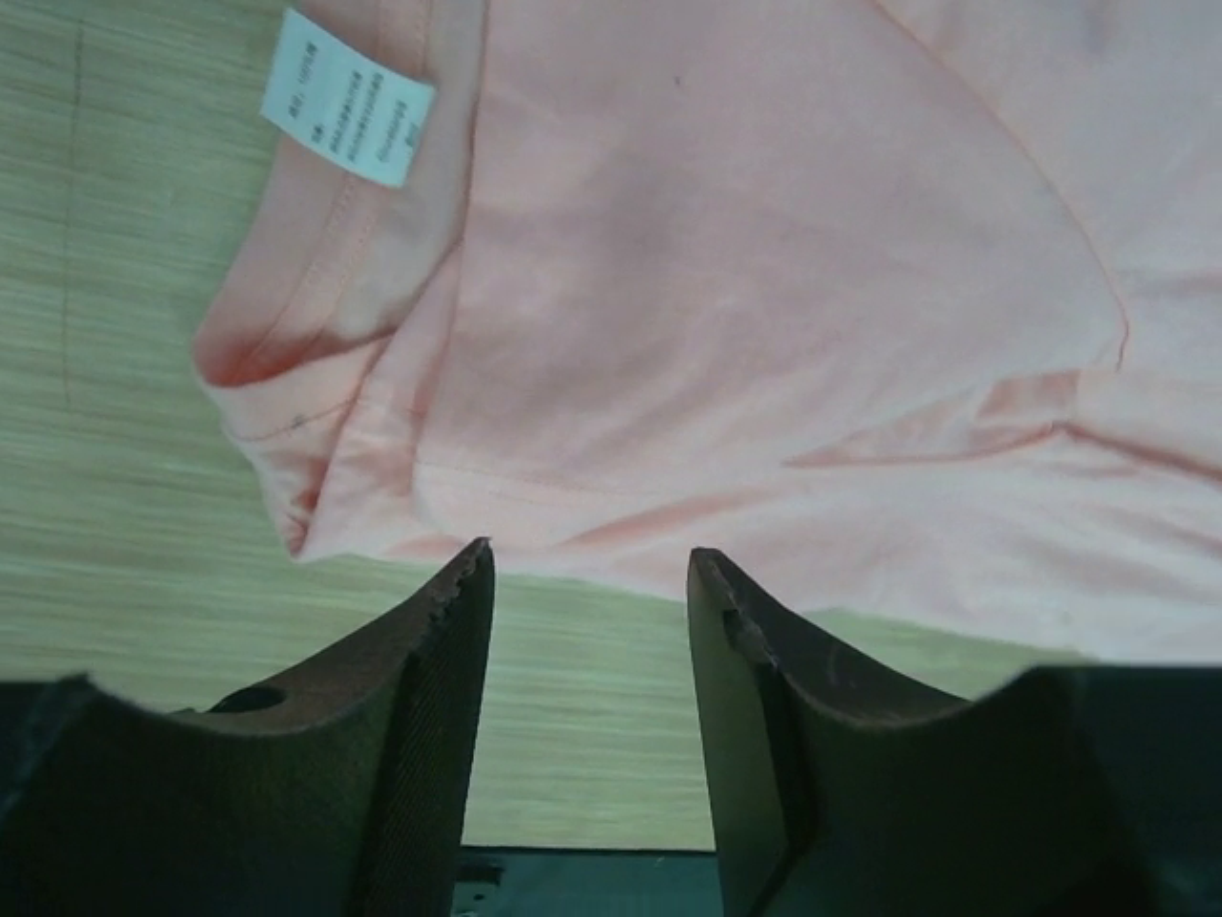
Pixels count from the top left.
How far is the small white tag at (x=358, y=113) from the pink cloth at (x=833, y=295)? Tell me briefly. Estimated: 14 centimetres.
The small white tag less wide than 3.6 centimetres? yes
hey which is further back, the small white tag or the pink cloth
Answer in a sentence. The more distant is the pink cloth.
